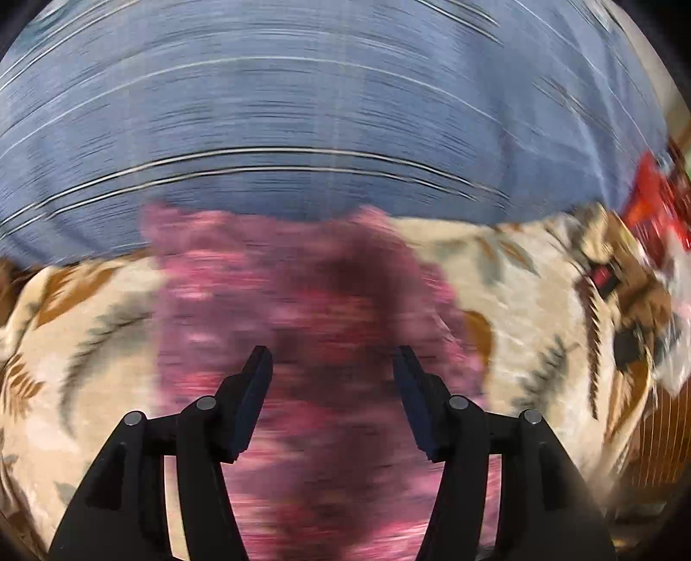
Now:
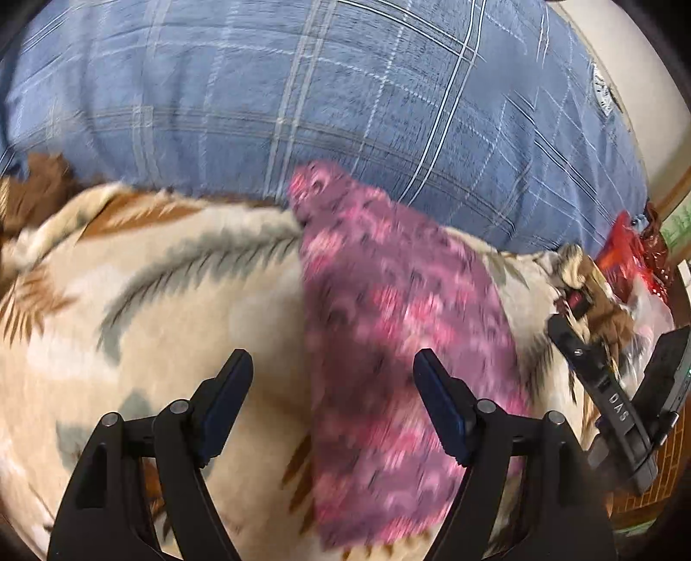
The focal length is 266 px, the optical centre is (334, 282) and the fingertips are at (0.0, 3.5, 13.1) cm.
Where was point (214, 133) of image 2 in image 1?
[87, 204]
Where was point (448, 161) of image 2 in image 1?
[373, 134]
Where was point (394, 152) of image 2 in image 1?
[277, 147]
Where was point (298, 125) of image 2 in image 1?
[151, 165]
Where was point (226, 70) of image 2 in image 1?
[69, 141]
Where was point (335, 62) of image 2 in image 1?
[161, 72]
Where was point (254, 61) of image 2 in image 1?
[87, 118]
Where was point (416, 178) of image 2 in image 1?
[325, 170]
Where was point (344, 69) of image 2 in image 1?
[172, 74]
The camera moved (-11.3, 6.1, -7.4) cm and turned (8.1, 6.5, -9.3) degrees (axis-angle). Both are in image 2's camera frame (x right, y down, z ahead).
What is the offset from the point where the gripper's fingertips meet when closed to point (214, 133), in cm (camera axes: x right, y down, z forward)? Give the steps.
In image 1: (87, 204)
Lens distortion: too large to triangulate
Depth by eye ~ 21.8 cm
Right of the camera ~ -12.1 cm
Down from the camera ~ -15.1 cm
From the fingertips = (right, down, depth) - fingertips = (-12.1, -15.1, 21.8) - (0.0, 3.5, 13.1) = (-12.1, -18.6, 8.7) cm
Would the fingertips close on that exact spot? no
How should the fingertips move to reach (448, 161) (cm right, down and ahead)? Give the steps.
In image 1: (373, 134)
Lens distortion: too large to triangulate
Depth by eye ~ 27.6 cm
Right of the camera ~ 13.7 cm
Down from the camera ~ -14.6 cm
From the fingertips = (right, down, depth) - fingertips = (13.7, -14.6, 27.6) - (0.0, 3.5, 13.1) = (13.7, -18.1, 14.5) cm
Would the fingertips close on that exact spot? no
